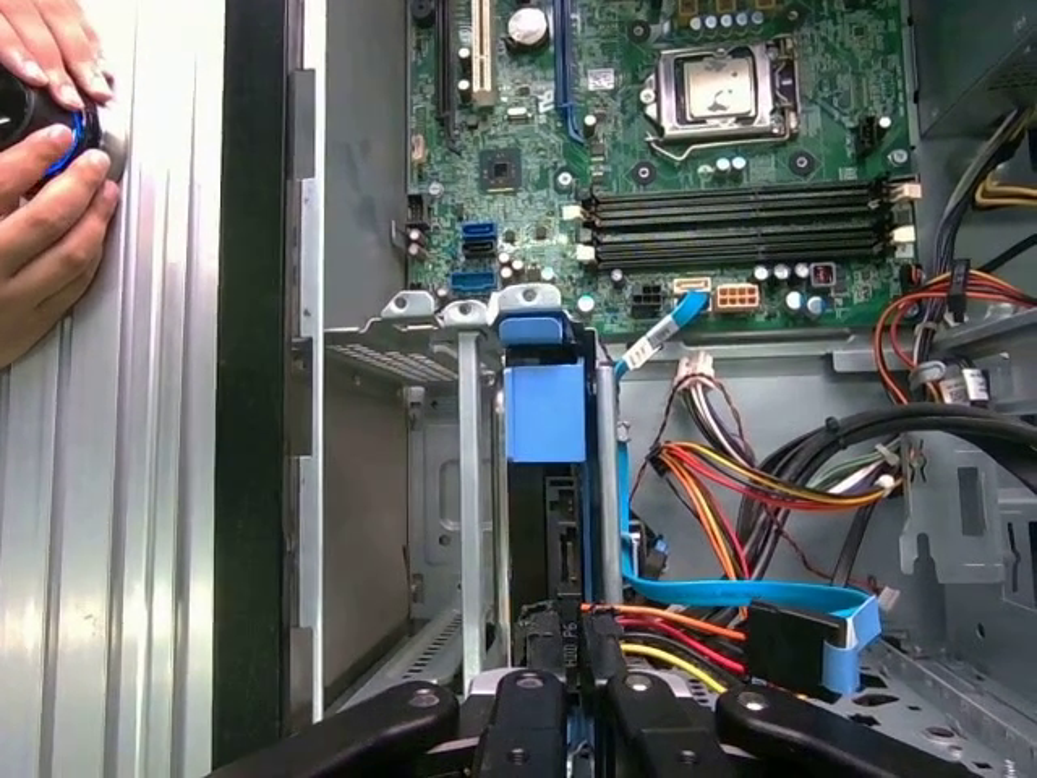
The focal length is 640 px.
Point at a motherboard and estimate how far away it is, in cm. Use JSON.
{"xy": [624, 153], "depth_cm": 32.4}
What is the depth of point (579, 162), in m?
0.327
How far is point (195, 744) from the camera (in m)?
0.346
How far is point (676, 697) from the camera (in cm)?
10.9
